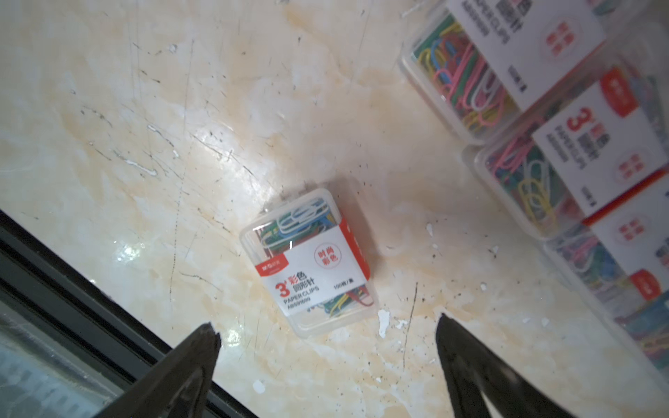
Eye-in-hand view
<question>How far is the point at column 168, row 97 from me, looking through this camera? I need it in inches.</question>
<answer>4.9 inches</answer>
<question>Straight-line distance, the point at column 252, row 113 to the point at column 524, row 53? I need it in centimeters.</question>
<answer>11.7 centimeters</answer>
